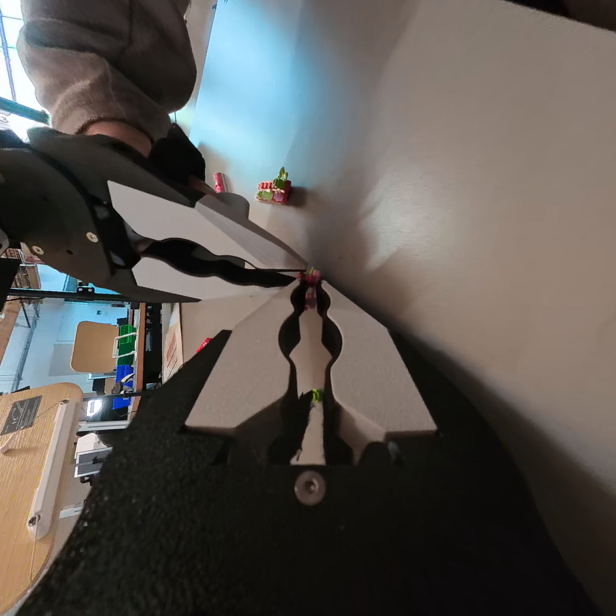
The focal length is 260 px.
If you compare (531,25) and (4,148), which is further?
(4,148)

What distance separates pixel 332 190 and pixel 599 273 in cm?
12.3

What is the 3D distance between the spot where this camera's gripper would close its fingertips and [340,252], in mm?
25

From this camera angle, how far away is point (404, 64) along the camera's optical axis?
4.65 inches

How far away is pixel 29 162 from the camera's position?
0.377 ft

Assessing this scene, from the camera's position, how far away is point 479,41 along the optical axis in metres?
0.092

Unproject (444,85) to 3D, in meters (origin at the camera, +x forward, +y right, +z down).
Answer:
(0.101, 0.054, -0.087)

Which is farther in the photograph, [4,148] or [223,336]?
[4,148]

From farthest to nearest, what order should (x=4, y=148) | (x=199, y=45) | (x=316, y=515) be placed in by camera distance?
(x=199, y=45)
(x=4, y=148)
(x=316, y=515)

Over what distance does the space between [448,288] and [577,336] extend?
36 millimetres

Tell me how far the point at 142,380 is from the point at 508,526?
6.315 ft

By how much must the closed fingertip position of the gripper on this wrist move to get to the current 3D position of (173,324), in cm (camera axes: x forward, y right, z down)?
(41.9, -29.7, 5.2)

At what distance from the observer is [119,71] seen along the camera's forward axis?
0.151 metres

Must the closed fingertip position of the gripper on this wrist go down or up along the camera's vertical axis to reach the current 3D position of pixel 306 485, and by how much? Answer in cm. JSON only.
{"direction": "down", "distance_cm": 5.1}

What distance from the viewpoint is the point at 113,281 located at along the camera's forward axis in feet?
0.529

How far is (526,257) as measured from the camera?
0.252 ft

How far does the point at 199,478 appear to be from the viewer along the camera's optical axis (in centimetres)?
5.1

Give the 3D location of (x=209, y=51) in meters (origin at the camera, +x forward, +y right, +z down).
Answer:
(0.475, -0.181, -0.472)

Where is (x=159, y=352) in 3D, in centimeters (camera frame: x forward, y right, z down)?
(182.7, -105.1, 31.6)

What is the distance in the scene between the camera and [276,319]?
0.333 ft

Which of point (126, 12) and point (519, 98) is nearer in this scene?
point (519, 98)

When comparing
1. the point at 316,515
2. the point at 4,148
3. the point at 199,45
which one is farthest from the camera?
the point at 199,45

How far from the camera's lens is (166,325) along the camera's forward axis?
2.216 ft

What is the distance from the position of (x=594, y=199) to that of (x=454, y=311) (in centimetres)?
4.5

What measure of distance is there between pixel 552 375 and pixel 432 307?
0.128 feet

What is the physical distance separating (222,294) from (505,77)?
15.4 cm

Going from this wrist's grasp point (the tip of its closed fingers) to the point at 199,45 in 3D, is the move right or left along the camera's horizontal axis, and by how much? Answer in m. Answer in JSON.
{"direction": "left", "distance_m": 0.256}
